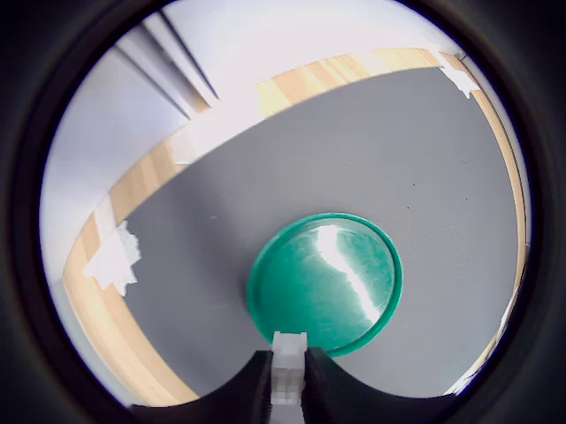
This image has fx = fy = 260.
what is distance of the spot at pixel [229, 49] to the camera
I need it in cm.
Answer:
8.7 cm.
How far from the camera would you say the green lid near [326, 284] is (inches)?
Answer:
5.0 in.
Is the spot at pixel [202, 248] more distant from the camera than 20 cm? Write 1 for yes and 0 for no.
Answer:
0
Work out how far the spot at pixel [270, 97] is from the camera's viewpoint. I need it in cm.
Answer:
13.6 cm.
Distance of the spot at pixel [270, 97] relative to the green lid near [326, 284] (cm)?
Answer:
11.4 cm.
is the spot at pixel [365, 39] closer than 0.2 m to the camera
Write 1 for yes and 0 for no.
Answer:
1
